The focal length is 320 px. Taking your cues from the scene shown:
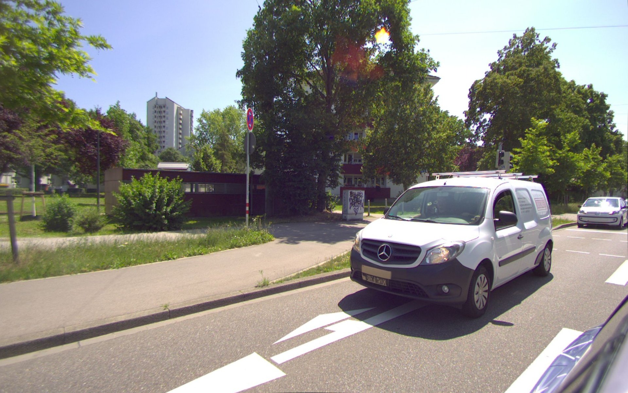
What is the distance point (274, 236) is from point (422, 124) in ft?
67.3

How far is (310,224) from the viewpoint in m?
12.9

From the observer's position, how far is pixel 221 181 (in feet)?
55.2

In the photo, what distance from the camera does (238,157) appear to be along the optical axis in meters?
14.8

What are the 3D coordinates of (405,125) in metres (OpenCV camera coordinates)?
(7.46, -5.02, 25.21)

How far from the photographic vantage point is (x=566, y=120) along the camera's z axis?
1305 inches

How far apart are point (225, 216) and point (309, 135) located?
6.48 meters

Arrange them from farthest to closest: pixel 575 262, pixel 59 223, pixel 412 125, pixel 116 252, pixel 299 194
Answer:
pixel 412 125 → pixel 299 194 → pixel 59 223 → pixel 575 262 → pixel 116 252

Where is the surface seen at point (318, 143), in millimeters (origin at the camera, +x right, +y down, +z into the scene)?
(376, -2160, 14861)

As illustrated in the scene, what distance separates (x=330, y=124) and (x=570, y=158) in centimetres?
2414

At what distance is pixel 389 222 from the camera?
16.0 ft

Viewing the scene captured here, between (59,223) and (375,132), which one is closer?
(59,223)

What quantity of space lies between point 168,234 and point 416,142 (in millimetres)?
20424

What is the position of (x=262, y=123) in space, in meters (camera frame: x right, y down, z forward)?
(-2.23, -3.14, 15.38)

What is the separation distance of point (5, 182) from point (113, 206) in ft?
238

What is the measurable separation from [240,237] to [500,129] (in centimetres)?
2970

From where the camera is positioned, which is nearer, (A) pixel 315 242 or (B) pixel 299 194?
(A) pixel 315 242

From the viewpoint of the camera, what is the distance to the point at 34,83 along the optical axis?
5.09 metres

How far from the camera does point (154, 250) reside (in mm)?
6625

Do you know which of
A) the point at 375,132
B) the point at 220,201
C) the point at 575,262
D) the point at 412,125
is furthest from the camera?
the point at 375,132

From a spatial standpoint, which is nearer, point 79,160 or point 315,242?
point 315,242

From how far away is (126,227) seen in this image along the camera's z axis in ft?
34.7

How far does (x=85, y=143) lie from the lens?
19.9 m
